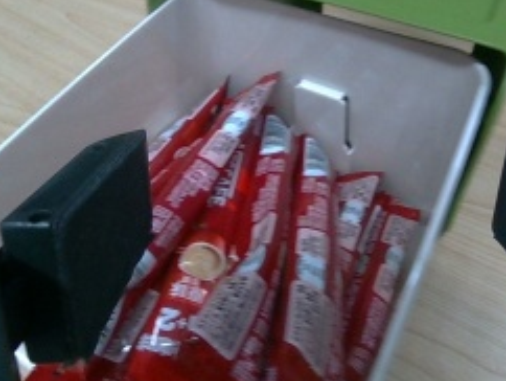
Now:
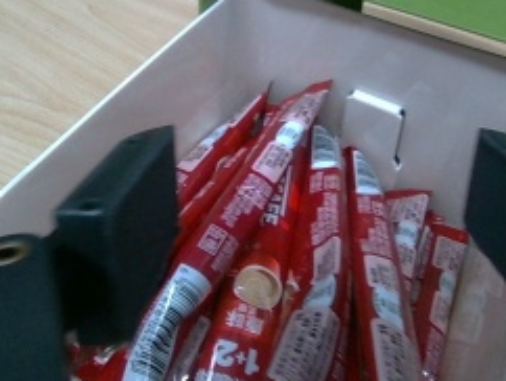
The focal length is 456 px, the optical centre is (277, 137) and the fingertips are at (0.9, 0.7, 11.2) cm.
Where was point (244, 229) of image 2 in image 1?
[190, 209]
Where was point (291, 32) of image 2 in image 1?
[241, 29]
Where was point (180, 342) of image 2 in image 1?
[126, 311]
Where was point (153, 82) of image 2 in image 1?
[108, 81]
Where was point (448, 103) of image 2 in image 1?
[392, 89]
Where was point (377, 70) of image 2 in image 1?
[327, 61]
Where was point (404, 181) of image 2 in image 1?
[357, 164]
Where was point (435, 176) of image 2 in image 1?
[387, 159]
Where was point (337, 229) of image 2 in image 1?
[274, 206]
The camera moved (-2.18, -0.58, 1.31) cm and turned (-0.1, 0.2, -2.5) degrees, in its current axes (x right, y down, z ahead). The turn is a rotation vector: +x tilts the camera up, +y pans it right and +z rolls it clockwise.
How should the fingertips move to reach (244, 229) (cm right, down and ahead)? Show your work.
Same point in image 1: (190, 209)
Lens distortion: small
Corrected for the turn = (190, 209) rotated by (0.1, -0.2, 2.5) degrees = (185, 204)
Parallax in x = 185 - 244 = -59 px
Pixels from centre = 185 - 277 = -92 px
Depth = (focal length × move right - pixels from centre × move ahead) / parallax = (456 × (-2.18) - (-92) × 1.31) / (-59) = (-994.08 - (-120.52)) / (-59) = -873.56 / (-59) = 14.8 cm
Right of the camera = (x - centre x) × depth / focal length = (244 - 277) × 14.8 / 456 = -1.1 cm
Down from the camera = (y - centre y) × depth / focal length = (229 - 137) × 14.8 / 456 = 3.0 cm
From the fingertips = (right, down, depth) - fingertips = (-1.1, 3.0, 14.8) - (0.9, 0.7, 11.2) = (-2.0, 2.3, 3.6) cm
Between the fingers? no
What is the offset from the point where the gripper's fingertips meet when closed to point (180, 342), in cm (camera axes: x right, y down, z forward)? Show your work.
Same point in image 1: (126, 311)
Lens distortion: small
Corrected for the turn = (126, 311) rotated by (0.1, -0.2, 2.5) degrees = (117, 304)
Parallax in x = 117 - 180 = -63 px
Pixels from centre = 117 - 277 = -160 px
Depth = (focal length × move right - pixels from centre × move ahead) / parallax = (456 × (-2.18) - (-160) × 1.31) / (-63) = (-994.08 - (-209.6)) / (-63) = -784.48 / (-63) = 12.5 cm
Right of the camera = (x - centre x) × depth / focal length = (180 - 277) × 12.5 / 456 = -2.7 cm
Down from the camera = (y - centre y) × depth / focal length = (342 - 137) × 12.5 / 456 = 5.6 cm
From the fingertips = (right, down, depth) - fingertips = (-2.7, 5.6, 12.5) - (0.9, 0.7, 11.2) = (-3.6, 4.9, 1.3) cm
Between the fingers? no
